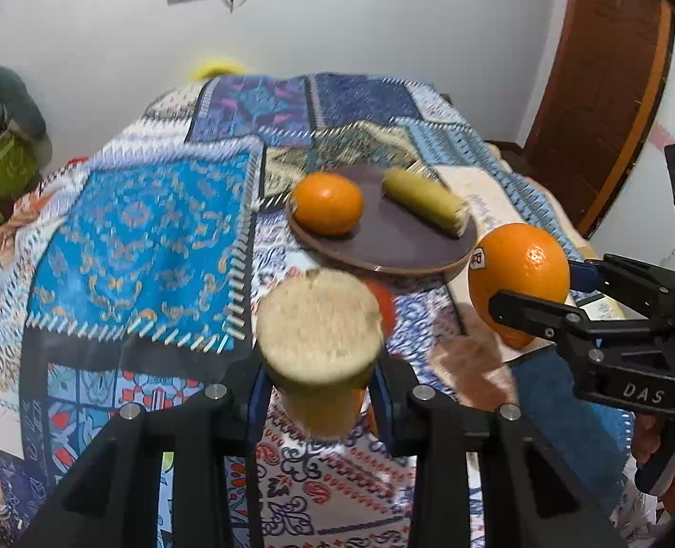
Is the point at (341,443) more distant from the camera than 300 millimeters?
no

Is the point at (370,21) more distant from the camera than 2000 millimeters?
no

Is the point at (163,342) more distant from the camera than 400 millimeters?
no

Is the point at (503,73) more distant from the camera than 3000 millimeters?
no

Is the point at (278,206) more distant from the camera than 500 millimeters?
no

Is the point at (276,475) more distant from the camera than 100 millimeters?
yes

